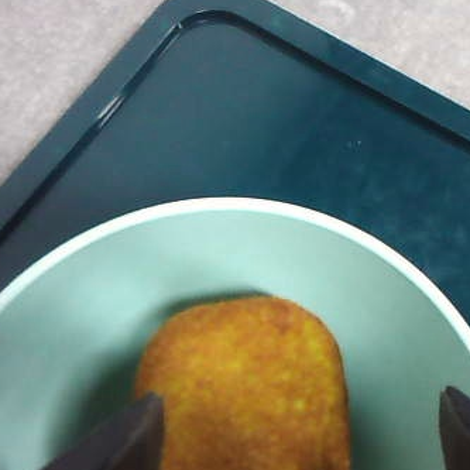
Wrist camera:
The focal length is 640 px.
Input: How far do I shift left or right to line up with the brown-orange fruit at (x=243, y=439)?
Output: 0.014 m left
Input: How far is the brown-orange fruit at (x=243, y=439) from where the picture was taken?
Output: 0.139 m
Input: I'd like to know the vertical offset, gripper frame, from my fingers' line to the brown-orange fruit at (x=243, y=439).
Output: 0.015 m down
